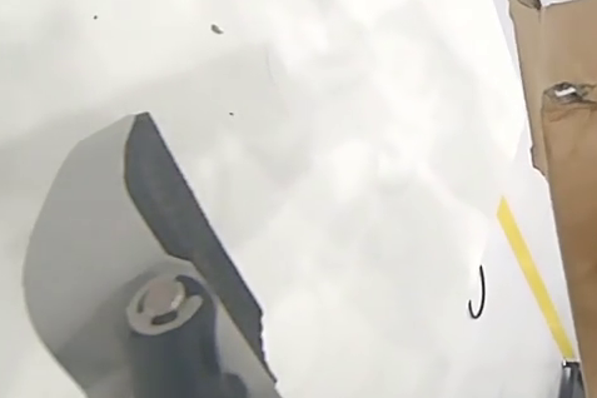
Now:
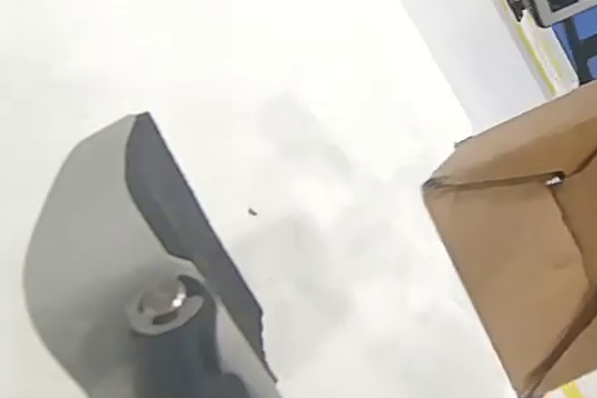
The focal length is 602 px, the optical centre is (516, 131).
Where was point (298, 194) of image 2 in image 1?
[268, 26]
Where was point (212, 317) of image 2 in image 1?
on the gripper
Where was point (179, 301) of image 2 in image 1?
on the gripper
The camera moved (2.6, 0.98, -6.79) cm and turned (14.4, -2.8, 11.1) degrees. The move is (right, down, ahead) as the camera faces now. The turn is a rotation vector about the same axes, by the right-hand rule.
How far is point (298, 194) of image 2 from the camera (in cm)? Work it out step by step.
In image 1: (268, 26)
Lens distortion: small
Without the rotation = (268, 26) rotated by (-14.4, 2.8, -11.1) degrees = (302, 224)
Shift in y = 224 - 194 = 30 px
Pixels from centre = 224 - 131 = 93 px
Depth = (focal length × move down - pixels from centre × move ahead) / shift = (602 × 0.98 - 93 × (-6.79)) / 30 = (589.96 - (-631.47)) / 30 = 1221.43 / 30 = 40.7 cm
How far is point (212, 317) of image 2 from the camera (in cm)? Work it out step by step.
In image 1: it moves with the camera, so can't triangulate
Estimated depth ≈ 7.4 cm
